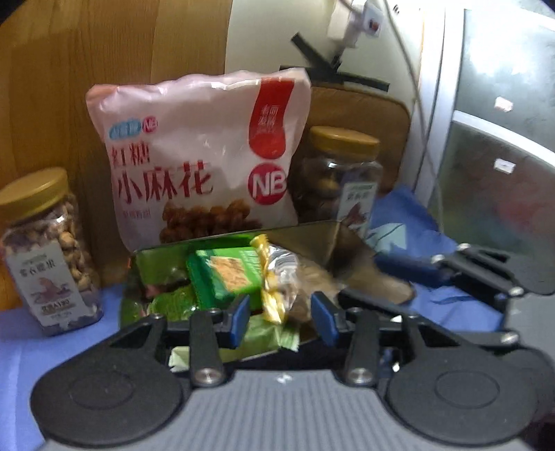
The nut packet at 290,278 lies at roughly 16 cm from the camera.
The open box at 312,231 appears at a camera distance of 26 cm.
The z-distance from the camera to the surface at 266,224 is 27 cm.
From the open box at 312,231 to the nut packet at 290,278 it is 10 cm.
Looking through the camera, the surface at 348,183 is about 29 cm away.
Weighing the surface at 105,126 against the surface at 394,128 for camera distance, the nearer is the surface at 105,126.
